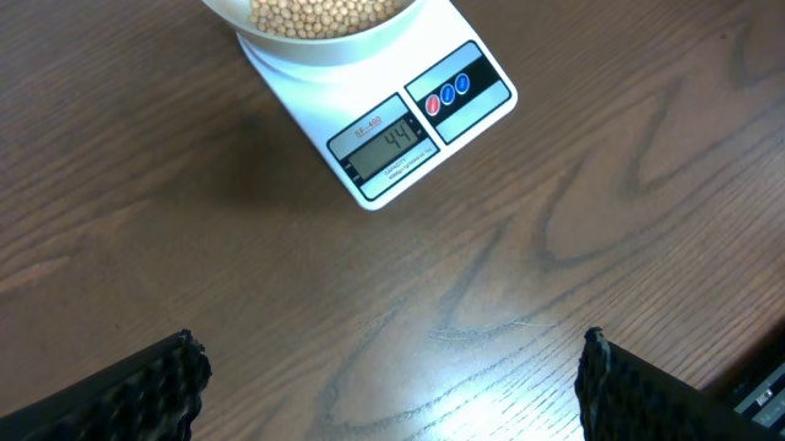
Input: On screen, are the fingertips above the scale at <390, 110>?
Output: no
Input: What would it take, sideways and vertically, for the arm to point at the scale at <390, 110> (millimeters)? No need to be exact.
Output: left 4 / up 15
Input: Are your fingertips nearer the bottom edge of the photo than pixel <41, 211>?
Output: yes
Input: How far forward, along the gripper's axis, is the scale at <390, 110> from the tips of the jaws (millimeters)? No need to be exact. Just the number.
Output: 233
